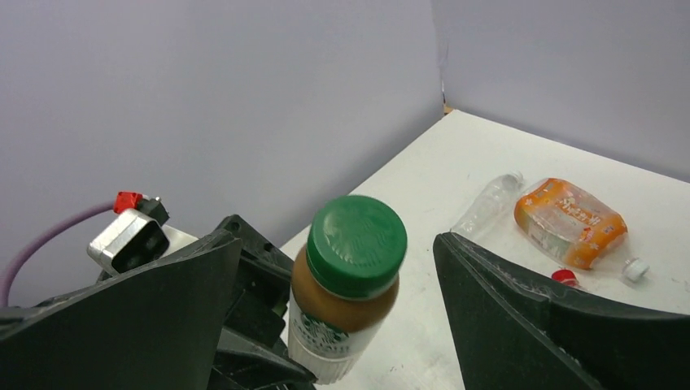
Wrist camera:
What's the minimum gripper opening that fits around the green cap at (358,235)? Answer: Approx. 37 mm
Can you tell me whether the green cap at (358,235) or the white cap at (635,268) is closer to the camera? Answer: The green cap
